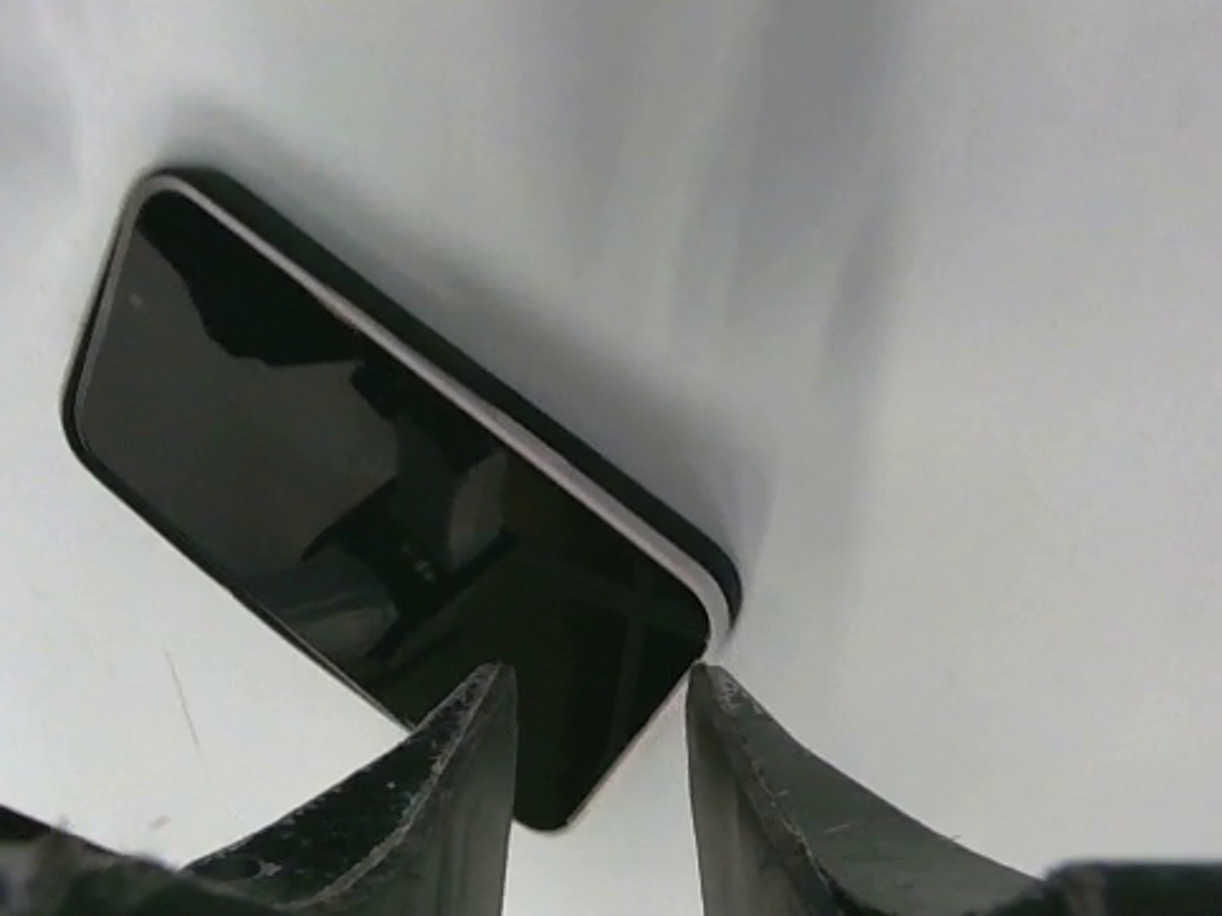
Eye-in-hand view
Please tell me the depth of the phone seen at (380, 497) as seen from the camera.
20.5 centimeters.
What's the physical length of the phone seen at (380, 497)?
15.2 centimeters.
